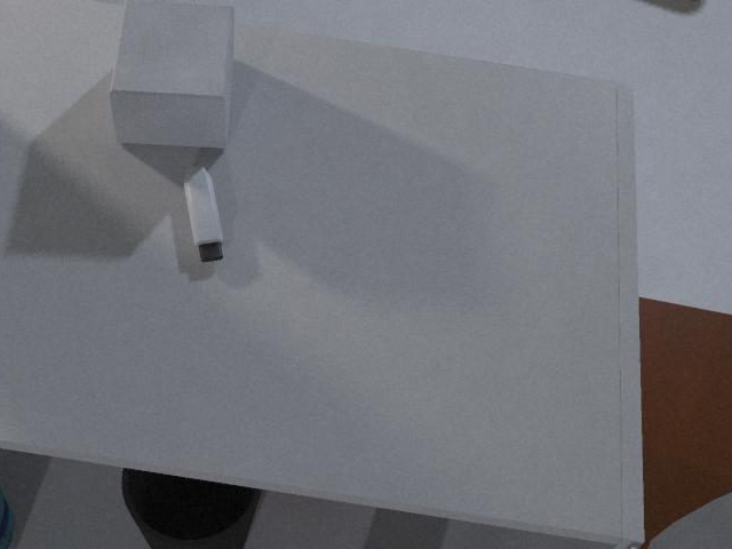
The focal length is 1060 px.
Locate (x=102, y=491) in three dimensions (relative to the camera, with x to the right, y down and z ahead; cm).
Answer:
(-16.2, 13.3, 65.2)

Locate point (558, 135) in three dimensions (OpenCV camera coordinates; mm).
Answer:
(82, -59, 452)

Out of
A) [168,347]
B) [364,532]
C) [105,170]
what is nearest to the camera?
[168,347]

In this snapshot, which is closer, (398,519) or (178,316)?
(178,316)

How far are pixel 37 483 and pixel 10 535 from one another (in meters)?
0.046

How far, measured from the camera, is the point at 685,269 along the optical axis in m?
1.976

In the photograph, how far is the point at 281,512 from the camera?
0.656m

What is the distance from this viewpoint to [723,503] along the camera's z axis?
1.577 ft

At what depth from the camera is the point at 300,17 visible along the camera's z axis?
2241 mm

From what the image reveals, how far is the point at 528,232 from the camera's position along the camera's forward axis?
42.3 centimetres

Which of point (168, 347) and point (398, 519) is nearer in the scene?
point (168, 347)

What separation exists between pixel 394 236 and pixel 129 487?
228 mm

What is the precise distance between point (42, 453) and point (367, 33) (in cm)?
196.2

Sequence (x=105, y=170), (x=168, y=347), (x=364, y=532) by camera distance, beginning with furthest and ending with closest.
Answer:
(x=364, y=532)
(x=105, y=170)
(x=168, y=347)

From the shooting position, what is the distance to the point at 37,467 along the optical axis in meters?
0.656

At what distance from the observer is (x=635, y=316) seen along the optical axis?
405 millimetres

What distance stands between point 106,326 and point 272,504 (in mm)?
305

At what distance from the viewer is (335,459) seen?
0.362 m

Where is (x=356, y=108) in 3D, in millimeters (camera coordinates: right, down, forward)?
(-4, -70, 450)

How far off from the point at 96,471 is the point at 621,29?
1.920 metres

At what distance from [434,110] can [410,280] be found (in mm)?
88

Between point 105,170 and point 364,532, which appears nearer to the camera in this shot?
point 105,170

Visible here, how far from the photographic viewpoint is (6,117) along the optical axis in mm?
430
